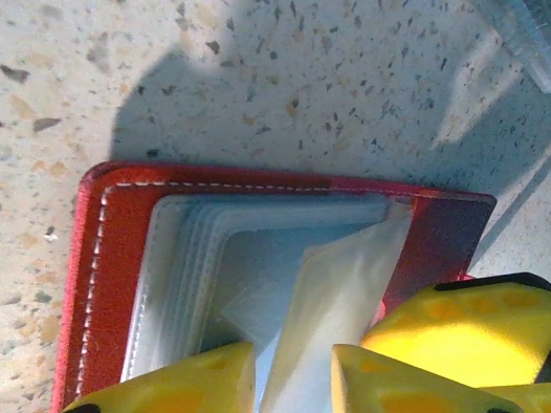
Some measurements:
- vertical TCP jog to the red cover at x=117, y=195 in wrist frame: Up: 1.8 inches.
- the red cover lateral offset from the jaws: Left: 1.1 inches.
